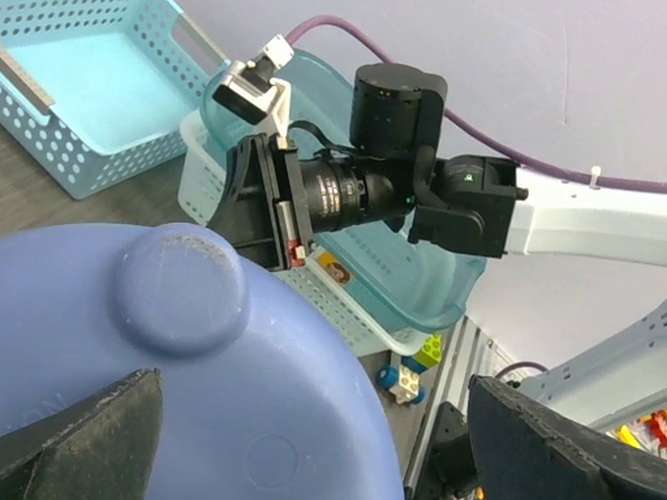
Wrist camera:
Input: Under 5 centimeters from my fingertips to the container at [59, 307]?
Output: No.
